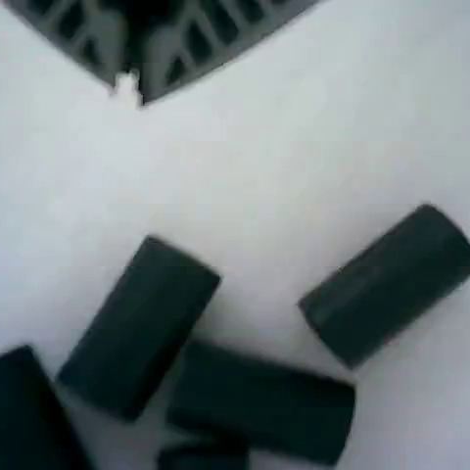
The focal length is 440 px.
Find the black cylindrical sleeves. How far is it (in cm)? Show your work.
Location: (141, 328)
Endpoints: (102, 306), (177, 354)
Span in pixels = √((177 - 102)² + (354 - 306)²) = 89 px
Actual span ≈ 3.8 cm
Distance from the camera = focal length · actual span / span in pixels = 440 · 3.8 / 89 = 18.8 cm
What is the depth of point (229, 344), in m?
0.222
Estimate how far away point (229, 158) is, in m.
0.220
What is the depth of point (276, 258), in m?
0.223
